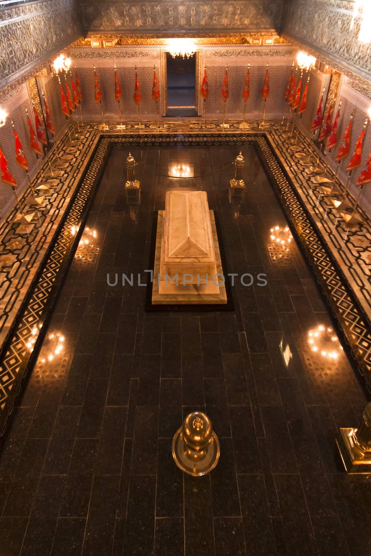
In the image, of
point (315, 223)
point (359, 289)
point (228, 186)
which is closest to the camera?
point (359, 289)

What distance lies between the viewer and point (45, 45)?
598 centimetres

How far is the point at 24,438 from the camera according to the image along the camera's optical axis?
9.93 feet

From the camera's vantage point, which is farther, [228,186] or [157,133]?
[157,133]

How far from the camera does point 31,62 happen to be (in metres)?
5.37

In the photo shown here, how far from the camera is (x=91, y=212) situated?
5.97 metres

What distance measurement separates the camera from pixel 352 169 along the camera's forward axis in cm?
593

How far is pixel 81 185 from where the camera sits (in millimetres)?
6730

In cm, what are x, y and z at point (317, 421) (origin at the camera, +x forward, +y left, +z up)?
(315, -120, -130)

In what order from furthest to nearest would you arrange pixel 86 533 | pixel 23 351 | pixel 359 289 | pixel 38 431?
pixel 359 289 → pixel 23 351 → pixel 38 431 → pixel 86 533

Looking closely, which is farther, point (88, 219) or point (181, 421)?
point (88, 219)

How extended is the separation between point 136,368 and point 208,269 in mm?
1502

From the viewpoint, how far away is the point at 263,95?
30.1 feet

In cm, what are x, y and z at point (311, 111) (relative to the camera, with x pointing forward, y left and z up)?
(850, -308, 408)

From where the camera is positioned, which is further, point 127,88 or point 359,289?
point 127,88

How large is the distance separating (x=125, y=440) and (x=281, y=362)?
173 cm

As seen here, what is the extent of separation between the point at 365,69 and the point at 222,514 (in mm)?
5283

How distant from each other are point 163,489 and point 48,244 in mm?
3809

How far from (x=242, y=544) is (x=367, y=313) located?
2803 mm

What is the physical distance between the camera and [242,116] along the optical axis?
9961mm

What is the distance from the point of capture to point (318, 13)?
20.5ft

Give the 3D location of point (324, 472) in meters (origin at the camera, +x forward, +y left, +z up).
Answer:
(2.82, -1.14, -1.59)

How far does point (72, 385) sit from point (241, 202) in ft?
14.0
